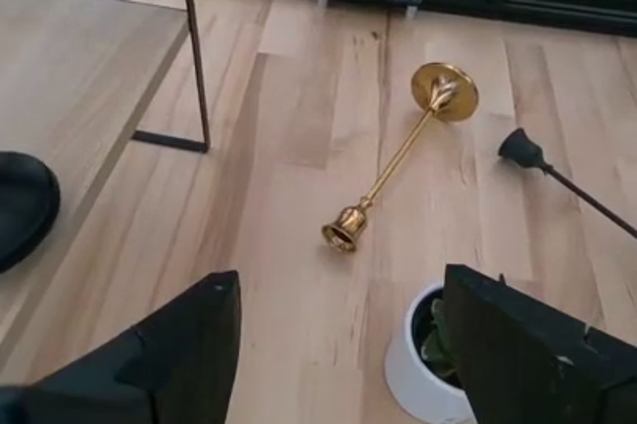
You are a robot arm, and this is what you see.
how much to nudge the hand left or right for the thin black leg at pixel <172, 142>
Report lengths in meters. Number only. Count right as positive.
-0.130

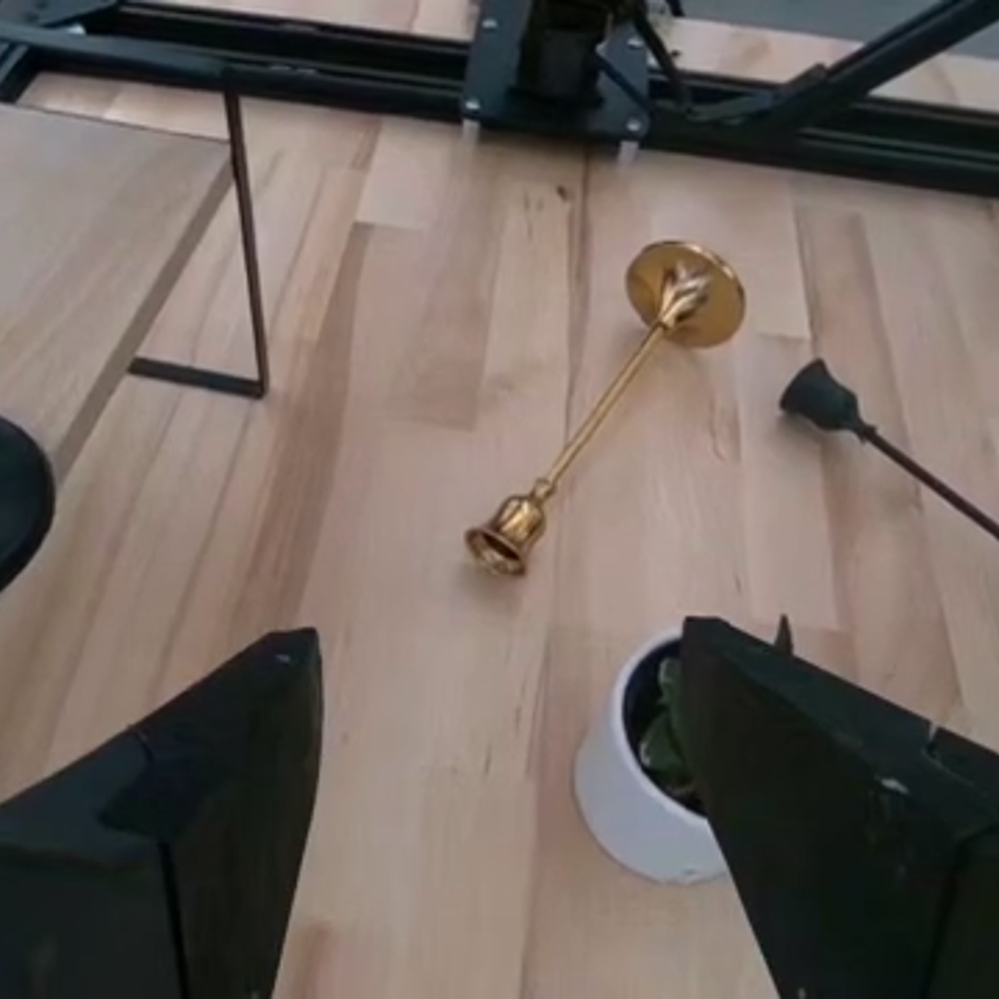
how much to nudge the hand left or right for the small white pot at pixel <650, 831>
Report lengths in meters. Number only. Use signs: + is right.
0.067

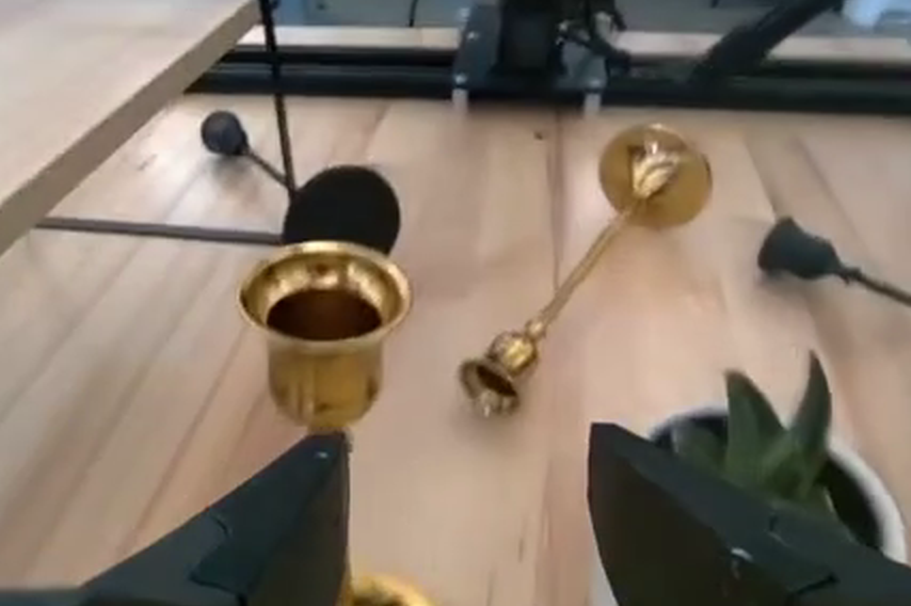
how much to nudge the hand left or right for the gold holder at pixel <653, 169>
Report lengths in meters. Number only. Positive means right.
0.129

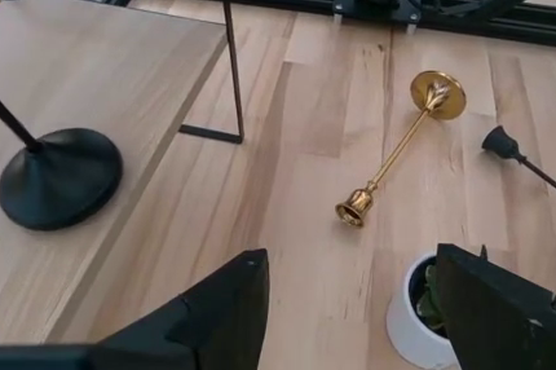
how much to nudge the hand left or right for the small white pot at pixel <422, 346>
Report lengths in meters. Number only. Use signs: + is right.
0.067

